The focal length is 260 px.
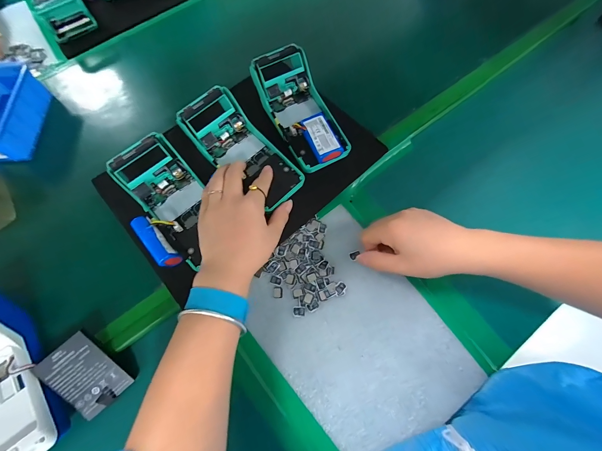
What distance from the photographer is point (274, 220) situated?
318 millimetres

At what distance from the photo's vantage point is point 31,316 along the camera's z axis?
0.317 m

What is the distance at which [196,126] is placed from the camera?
362 millimetres

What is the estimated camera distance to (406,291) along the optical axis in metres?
0.334

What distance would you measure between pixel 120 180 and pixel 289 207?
202 millimetres

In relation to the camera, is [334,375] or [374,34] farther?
[374,34]

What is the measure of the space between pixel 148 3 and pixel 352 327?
71.8 centimetres

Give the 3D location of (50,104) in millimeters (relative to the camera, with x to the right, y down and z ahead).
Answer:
(-416, -200, 438)

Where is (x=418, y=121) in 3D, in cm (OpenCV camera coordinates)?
(18.0, -15.9, 40.3)

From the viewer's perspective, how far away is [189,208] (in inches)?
13.61

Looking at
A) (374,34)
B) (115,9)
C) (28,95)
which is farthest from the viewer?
(374,34)

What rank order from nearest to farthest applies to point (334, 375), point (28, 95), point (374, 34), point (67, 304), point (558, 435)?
point (558, 435) < point (334, 375) < point (67, 304) < point (28, 95) < point (374, 34)

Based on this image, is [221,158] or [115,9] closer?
[221,158]

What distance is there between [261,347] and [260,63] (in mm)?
365

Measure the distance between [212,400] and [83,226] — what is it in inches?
15.59

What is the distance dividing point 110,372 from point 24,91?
0.430m

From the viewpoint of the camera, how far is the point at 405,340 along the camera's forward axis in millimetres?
319

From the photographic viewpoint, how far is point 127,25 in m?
0.524

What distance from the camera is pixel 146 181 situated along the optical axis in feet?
1.072

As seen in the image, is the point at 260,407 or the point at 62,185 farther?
the point at 62,185

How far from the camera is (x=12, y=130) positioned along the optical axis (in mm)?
372

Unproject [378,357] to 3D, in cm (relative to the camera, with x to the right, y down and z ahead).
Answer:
(9.3, 15.7, 31.5)

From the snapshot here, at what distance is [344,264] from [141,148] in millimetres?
287
